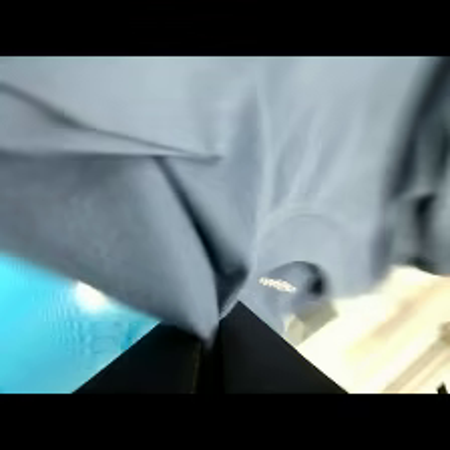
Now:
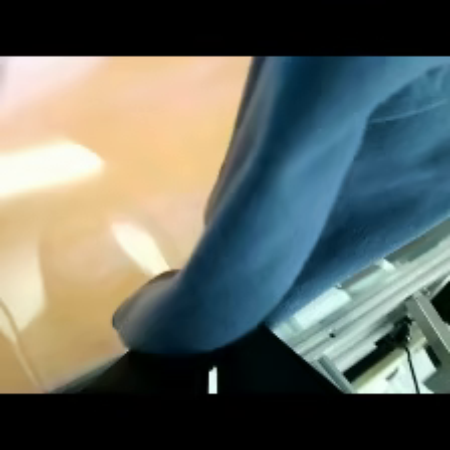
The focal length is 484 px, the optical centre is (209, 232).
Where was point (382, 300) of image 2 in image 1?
[402, 339]
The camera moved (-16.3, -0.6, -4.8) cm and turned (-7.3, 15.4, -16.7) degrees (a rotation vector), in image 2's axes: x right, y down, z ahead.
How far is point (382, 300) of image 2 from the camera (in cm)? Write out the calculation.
In image 1: (402, 339)
Lens distortion: small
Without the rotation = (402, 339) rotated by (7.3, -15.4, 16.7) degrees = (235, 301)
Parallax in x = 235 − 382 = -147 px
Pixels from centre = 235 − 209 = 26 px
Depth = (focal length × move right − pixels from centre × move ahead) / parallax = (484 × (-16.3) − 26 × (-4.8)) / (-147) = (-7889.2 − (-124.8)) / (-147) = -7764.4 / (-147) = 52.8 cm
